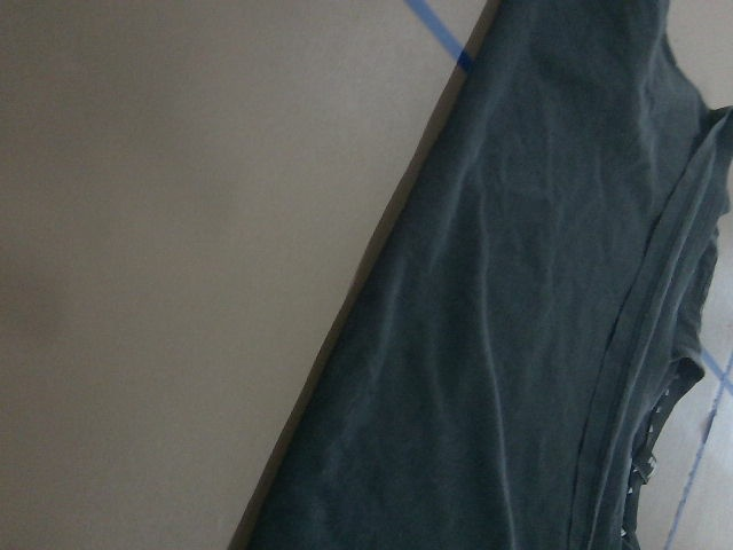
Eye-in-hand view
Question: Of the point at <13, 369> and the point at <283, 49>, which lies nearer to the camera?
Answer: The point at <13, 369>

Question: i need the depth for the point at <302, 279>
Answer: 26.2 cm

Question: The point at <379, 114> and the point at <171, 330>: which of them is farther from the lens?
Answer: The point at <379, 114>

